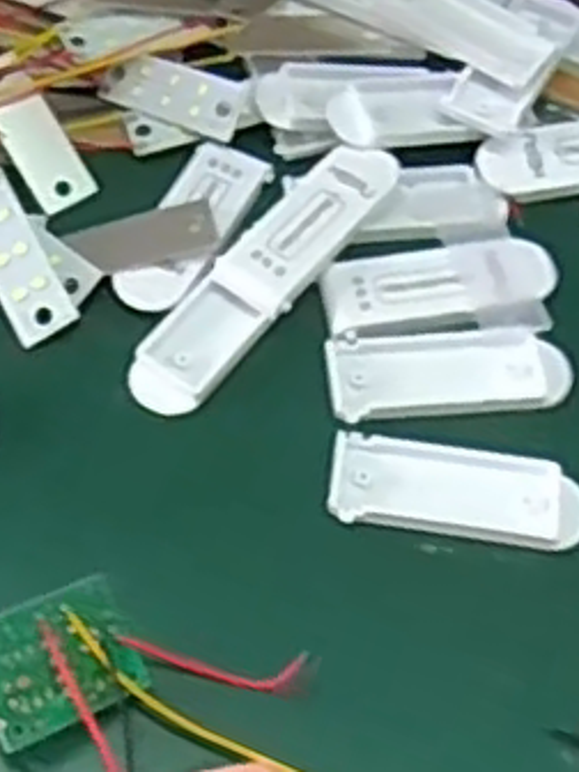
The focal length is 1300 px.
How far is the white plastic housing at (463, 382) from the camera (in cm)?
31.6
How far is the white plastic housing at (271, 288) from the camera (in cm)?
32.9
